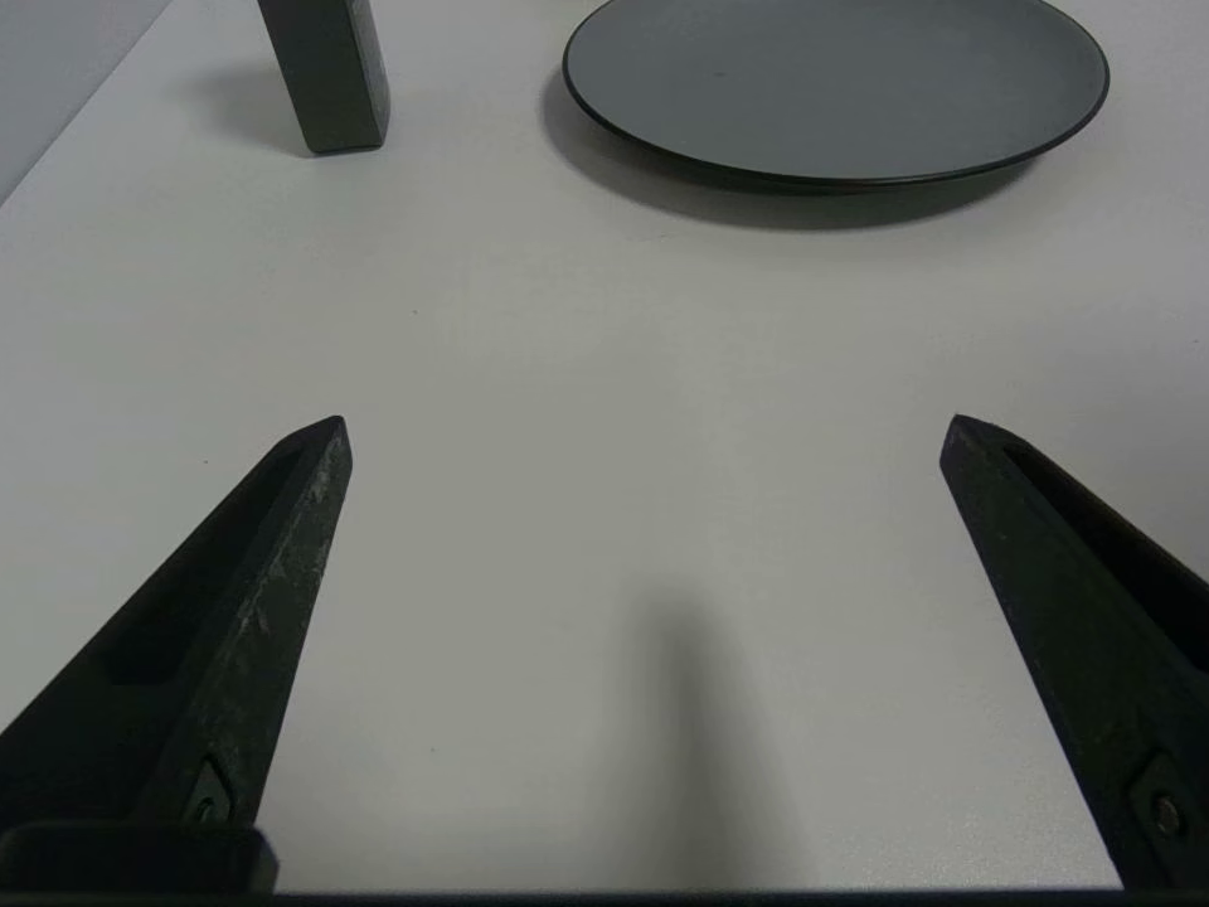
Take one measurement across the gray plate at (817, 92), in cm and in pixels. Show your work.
Real span ≈ 20.5 cm
Edge pixels: (572, 94), (1105, 94)
Span in pixels = 1105 − 572 = 533 px
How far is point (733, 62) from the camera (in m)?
0.378
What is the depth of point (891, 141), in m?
0.325
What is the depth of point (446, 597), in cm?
21.0
